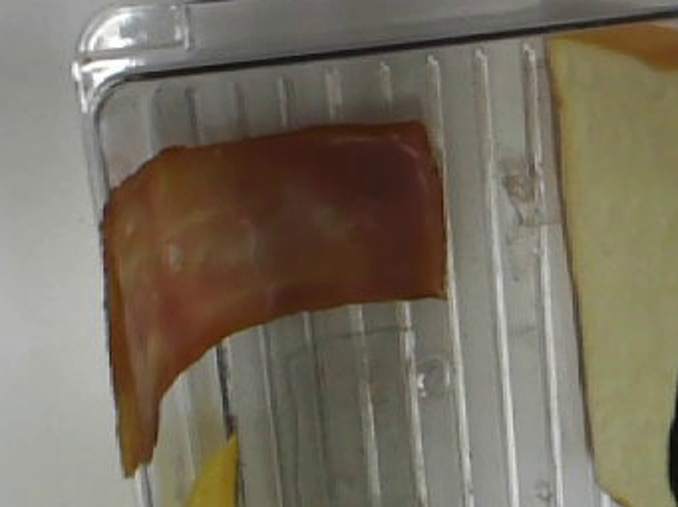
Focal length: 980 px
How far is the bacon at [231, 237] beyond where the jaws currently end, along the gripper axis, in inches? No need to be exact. 4 in
